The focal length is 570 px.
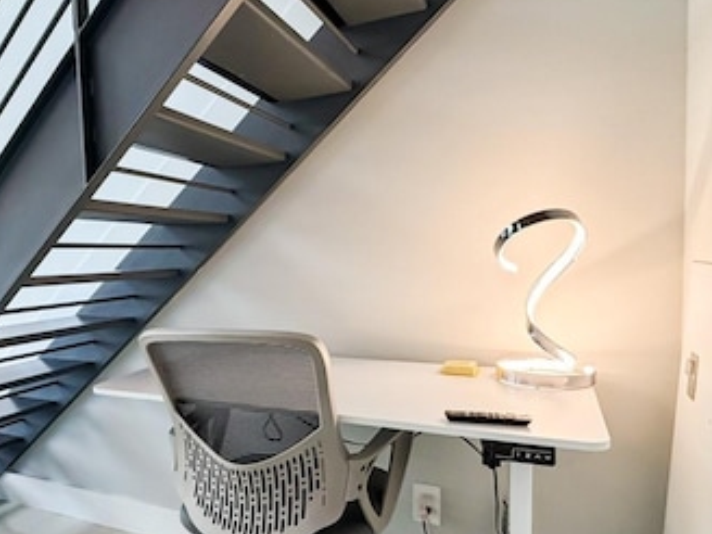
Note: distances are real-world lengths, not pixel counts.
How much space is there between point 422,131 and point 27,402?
1883 mm

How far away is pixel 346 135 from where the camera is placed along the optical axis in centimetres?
190

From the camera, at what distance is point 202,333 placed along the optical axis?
111 centimetres

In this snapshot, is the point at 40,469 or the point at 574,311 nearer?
the point at 574,311

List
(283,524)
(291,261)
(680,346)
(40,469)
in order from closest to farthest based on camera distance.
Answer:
1. (283,524)
2. (680,346)
3. (291,261)
4. (40,469)

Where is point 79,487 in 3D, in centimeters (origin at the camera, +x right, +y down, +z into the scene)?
(-125, 100, 232)

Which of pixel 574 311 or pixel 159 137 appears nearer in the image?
pixel 159 137

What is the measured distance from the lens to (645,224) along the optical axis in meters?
1.69

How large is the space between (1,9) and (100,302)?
4.71 ft

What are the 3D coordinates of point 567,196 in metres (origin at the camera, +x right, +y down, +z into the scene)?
(0.56, -0.19, 1.74)

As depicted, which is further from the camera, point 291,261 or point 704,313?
point 291,261

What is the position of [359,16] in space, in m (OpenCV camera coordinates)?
(-0.01, -0.72, 1.73)

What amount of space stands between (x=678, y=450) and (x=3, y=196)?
1.82 m

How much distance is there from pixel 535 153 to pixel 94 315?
5.30ft

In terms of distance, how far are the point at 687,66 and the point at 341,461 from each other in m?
1.30

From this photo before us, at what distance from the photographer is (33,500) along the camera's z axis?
7.83 feet

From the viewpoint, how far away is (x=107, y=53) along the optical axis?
4.04ft

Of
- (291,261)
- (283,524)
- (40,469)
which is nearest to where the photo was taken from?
(283,524)

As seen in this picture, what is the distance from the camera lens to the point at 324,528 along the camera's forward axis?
1.28m

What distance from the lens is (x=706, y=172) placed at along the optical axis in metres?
1.47

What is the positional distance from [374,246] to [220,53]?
0.77 m

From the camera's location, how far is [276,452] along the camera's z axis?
1237mm

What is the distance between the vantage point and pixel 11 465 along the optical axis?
94.3 inches
